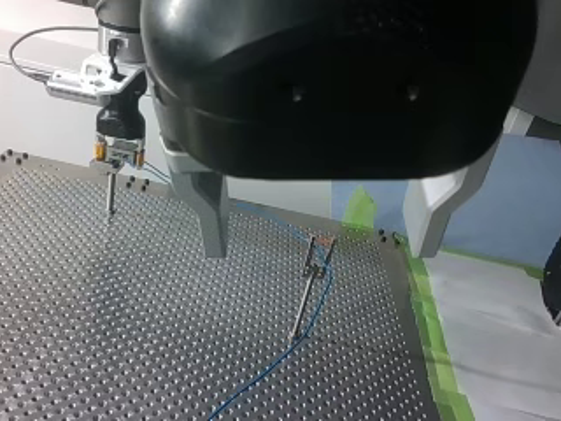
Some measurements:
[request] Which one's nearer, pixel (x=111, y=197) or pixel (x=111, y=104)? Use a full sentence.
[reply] Of pixel (x=111, y=197) and pixel (x=111, y=104), the camera is closer to pixel (x=111, y=104).
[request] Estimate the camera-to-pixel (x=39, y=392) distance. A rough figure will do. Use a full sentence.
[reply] The camera sees pixel (x=39, y=392) at a depth of 58 centimetres.
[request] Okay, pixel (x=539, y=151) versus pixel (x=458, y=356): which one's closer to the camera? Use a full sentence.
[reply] Between pixel (x=539, y=151) and pixel (x=458, y=356), the one more in the foreground is pixel (x=458, y=356).
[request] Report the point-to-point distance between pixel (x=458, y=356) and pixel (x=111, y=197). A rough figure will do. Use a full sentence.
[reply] The vector from pixel (x=458, y=356) to pixel (x=111, y=197) has a length of 63 centimetres.
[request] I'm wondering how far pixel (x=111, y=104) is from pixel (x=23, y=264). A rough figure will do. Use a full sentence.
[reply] From pixel (x=23, y=264) to pixel (x=111, y=104) it is 26 centimetres.
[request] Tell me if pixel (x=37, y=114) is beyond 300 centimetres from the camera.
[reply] nope
